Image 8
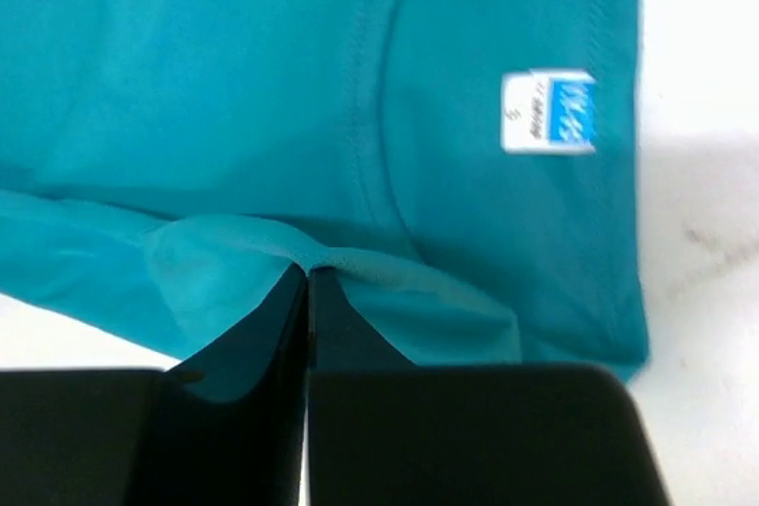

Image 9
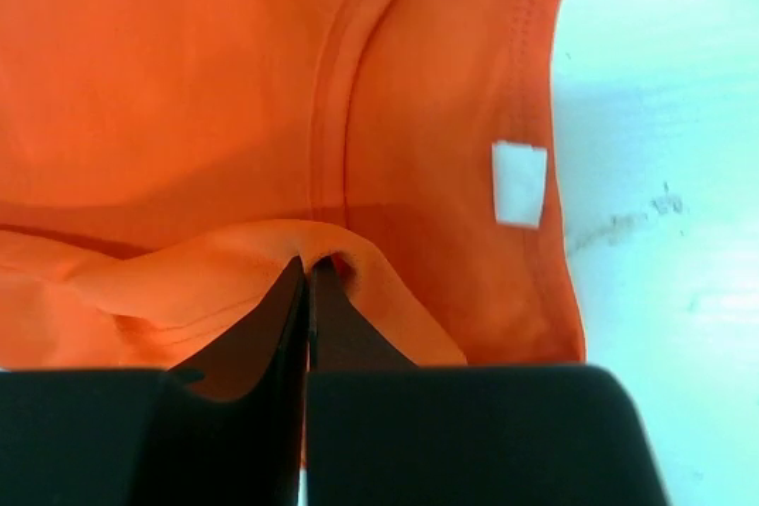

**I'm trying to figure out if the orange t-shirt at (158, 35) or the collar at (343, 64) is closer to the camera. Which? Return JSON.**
{"answer": "collar"}

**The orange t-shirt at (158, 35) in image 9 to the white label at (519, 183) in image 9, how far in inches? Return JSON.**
{"answer_in": 6.0}

